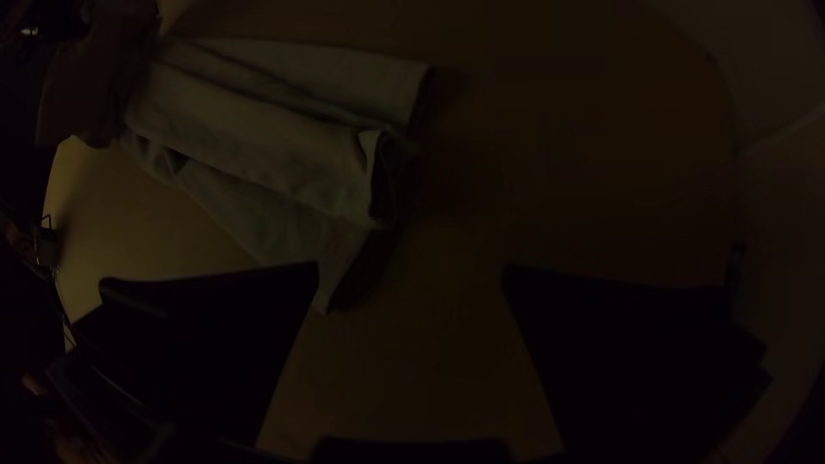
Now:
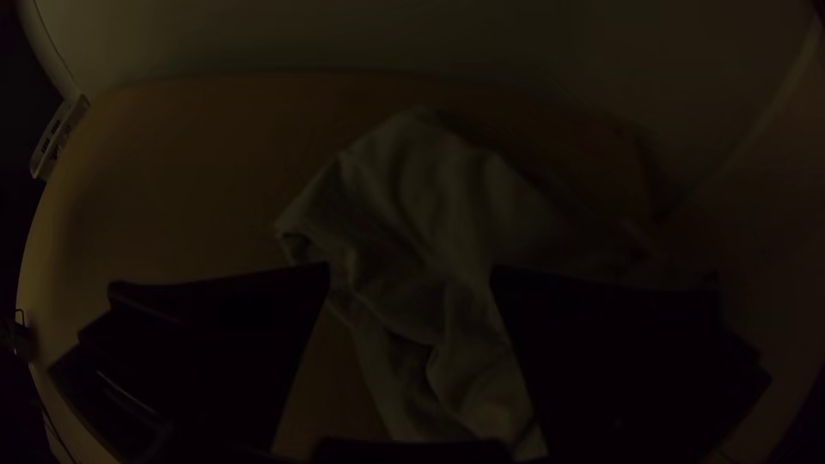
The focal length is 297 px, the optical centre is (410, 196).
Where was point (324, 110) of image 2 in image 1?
out of view
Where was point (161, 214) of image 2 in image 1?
[261, 45]
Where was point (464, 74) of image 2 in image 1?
out of view
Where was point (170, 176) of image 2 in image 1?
[271, 12]
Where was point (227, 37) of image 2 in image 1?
out of view
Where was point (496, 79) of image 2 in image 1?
out of view
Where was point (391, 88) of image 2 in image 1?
out of view
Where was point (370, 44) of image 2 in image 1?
out of view
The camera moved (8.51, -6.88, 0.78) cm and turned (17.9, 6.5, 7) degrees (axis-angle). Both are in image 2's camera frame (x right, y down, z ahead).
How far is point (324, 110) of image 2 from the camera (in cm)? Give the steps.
Match in image 1: out of view, so can't triangulate
Depth ≈ 28.7 cm
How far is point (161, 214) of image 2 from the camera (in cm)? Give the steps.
Match in image 1: (261, 45)
Lens distortion: too large to triangulate
Depth ≈ 23.2 cm
